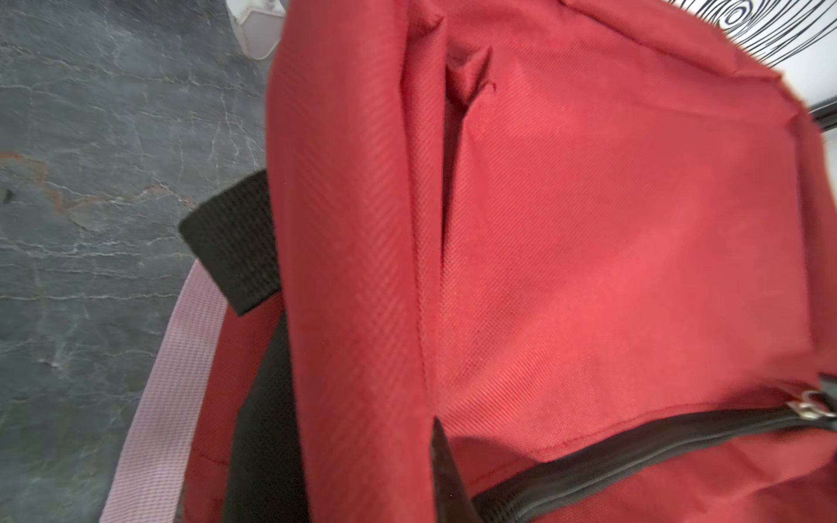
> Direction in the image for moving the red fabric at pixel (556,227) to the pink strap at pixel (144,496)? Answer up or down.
down
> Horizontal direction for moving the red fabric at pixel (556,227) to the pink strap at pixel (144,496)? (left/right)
left
